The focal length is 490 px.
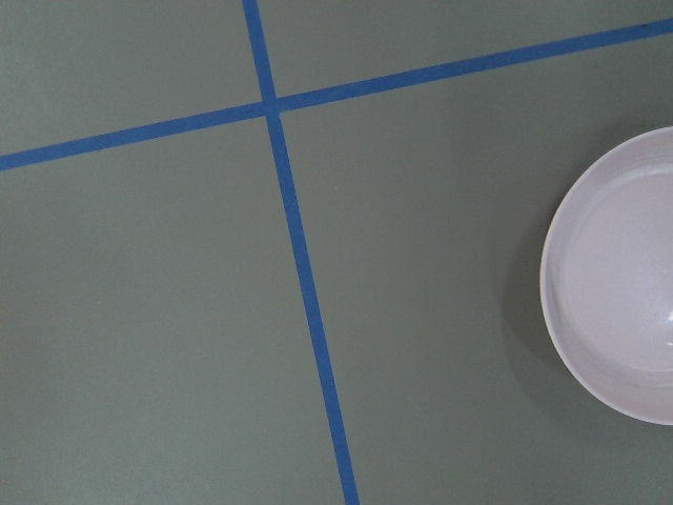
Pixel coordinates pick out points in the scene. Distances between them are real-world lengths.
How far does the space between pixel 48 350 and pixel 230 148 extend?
0.192 m

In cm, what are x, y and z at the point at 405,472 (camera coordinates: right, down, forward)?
(5.0, 15.7, 35.2)

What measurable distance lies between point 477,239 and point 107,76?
11.00 inches

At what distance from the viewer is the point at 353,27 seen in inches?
13.17

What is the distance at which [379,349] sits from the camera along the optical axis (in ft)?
1.137

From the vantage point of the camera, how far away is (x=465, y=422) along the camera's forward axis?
350 mm

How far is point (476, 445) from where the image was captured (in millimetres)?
351

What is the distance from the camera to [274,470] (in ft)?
1.149

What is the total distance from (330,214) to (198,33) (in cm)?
15.3

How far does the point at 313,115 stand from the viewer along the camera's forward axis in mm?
338

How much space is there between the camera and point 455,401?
34.9 cm

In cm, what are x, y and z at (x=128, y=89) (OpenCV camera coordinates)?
(-14.3, -11.3, 33.5)

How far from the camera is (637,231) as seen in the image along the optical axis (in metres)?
0.338

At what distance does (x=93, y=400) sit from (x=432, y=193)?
0.281 meters

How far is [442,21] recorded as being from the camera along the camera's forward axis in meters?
0.335

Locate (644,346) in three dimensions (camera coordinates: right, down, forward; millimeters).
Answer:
(215, 64, 340)

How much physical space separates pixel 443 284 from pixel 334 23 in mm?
195

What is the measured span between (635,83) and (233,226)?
29.7 cm
